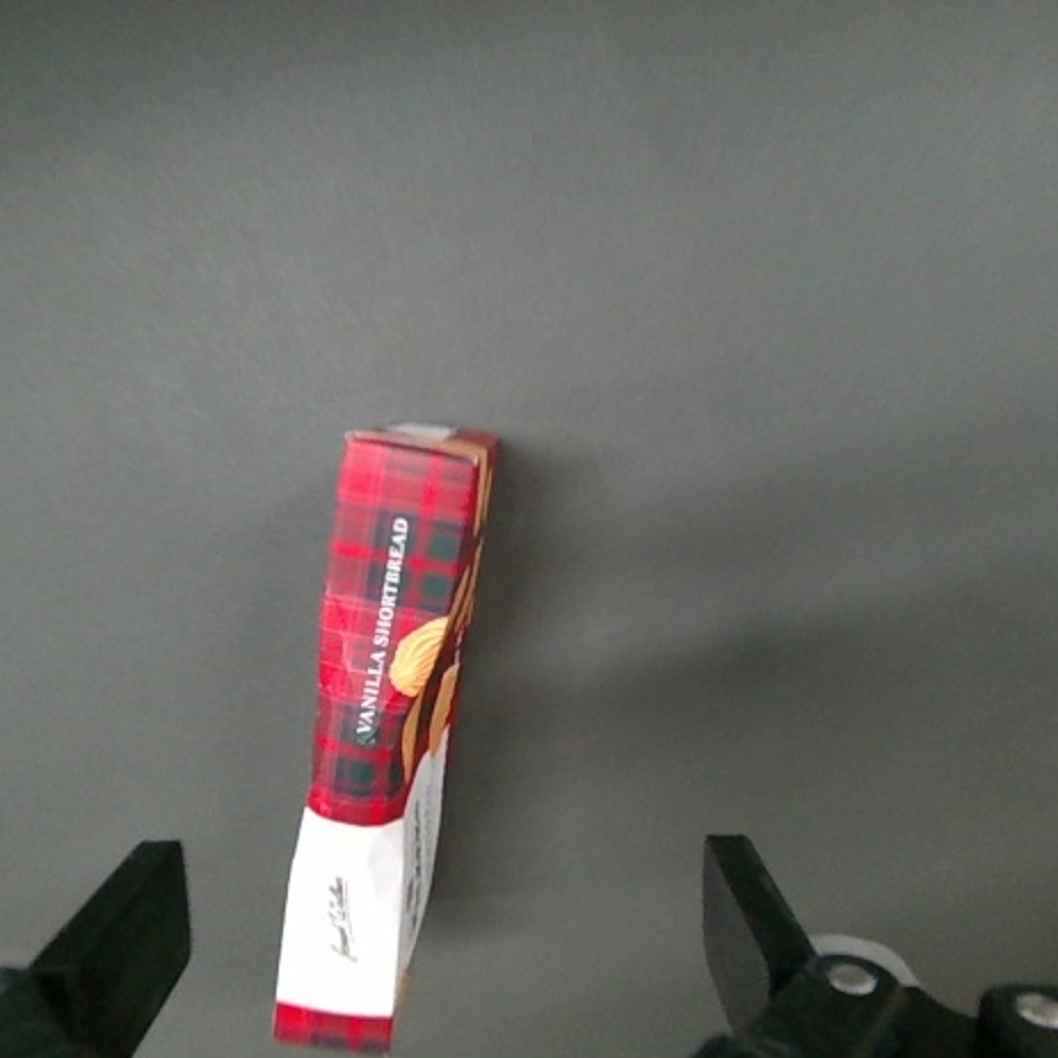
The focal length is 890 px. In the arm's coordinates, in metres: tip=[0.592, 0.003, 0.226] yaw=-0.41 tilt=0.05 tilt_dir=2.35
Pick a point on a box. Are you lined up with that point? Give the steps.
Box: pixel (414, 485)
Going straight down, the gripper lands at: (494, 609)
Offset right in the image ≈ -0.018 m
Offset up in the image ≈ 0.060 m
Image right, in the arm's axes = (cos(yaw), sin(yaw)) = (cos(-0.41), sin(-0.41)) = (0.917, -0.399)
Image up, in the arm's axes = (-sin(yaw), cos(yaw)) = (0.399, 0.917)
Move = offset right × image right + offset up × image up = -0.018 × (0.917, -0.399) + 0.060 × (0.399, 0.917) = (0.007, 0.062) m
New position = tip + move = (0.592, 0.003) + (0.007, 0.062) = (0.599, 0.065) m
Length of the move = √(0.007² + 0.062²) = 0.062 m
Lined up (within 0.02 m)? 0.062 ≥ 0.02, so no
